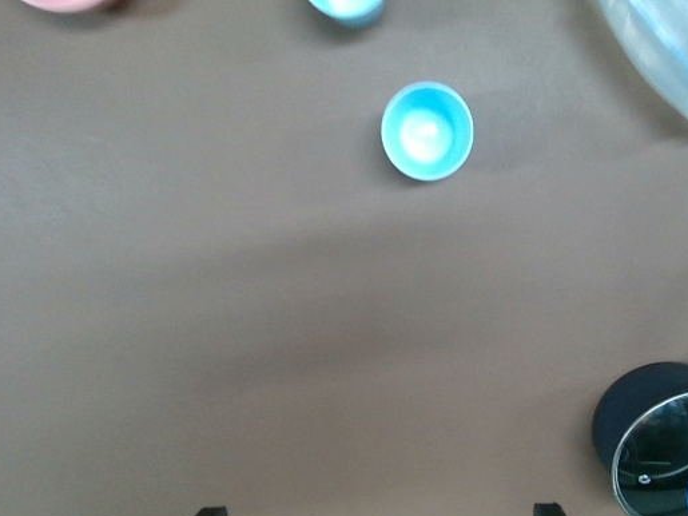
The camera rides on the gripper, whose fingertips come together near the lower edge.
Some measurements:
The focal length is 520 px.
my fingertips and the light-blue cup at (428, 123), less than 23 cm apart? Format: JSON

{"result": false}

